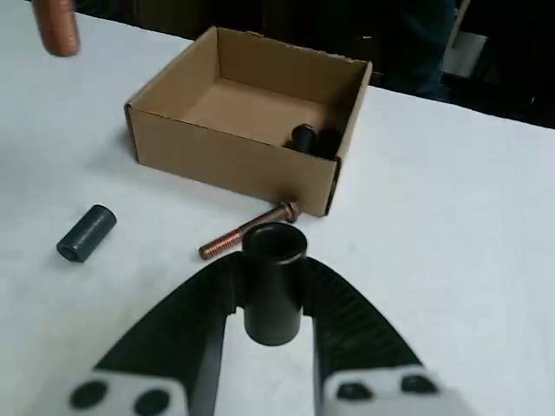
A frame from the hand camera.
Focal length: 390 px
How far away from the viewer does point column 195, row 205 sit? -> around 0.272 meters
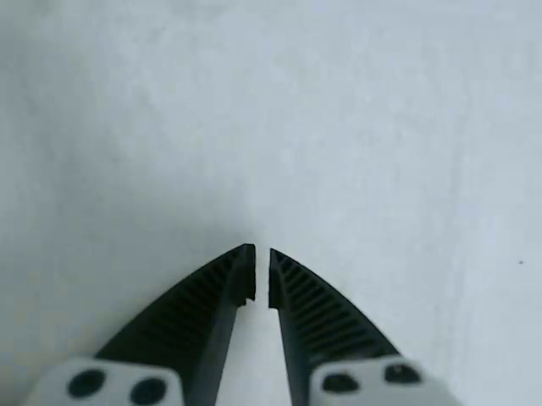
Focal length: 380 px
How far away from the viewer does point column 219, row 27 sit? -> around 0.137 meters
